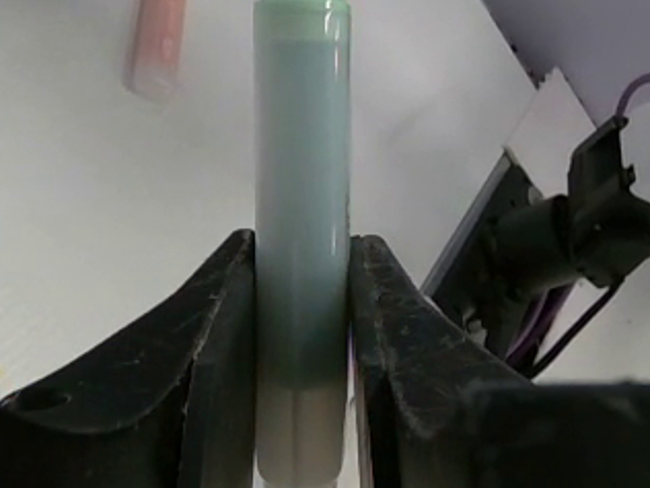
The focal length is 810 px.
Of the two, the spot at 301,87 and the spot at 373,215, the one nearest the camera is the spot at 301,87.
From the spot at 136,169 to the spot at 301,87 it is 29.2 centimetres.
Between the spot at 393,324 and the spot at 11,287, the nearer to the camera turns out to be the spot at 393,324.
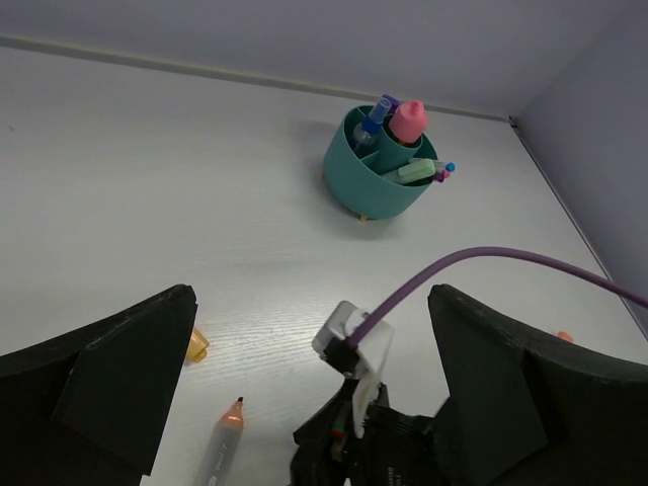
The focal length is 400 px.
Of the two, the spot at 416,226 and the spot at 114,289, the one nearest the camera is the spot at 114,289.
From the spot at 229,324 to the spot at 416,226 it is 32.8 centimetres.
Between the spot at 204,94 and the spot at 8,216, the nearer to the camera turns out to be the spot at 8,216.
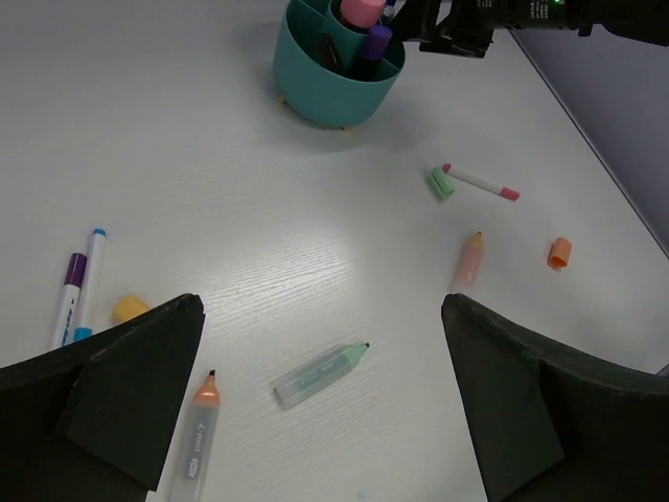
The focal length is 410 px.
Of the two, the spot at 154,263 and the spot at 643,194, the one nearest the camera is the spot at 154,263.
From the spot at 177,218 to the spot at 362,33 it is 27.4 centimetres.
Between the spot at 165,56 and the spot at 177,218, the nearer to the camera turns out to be the spot at 177,218.
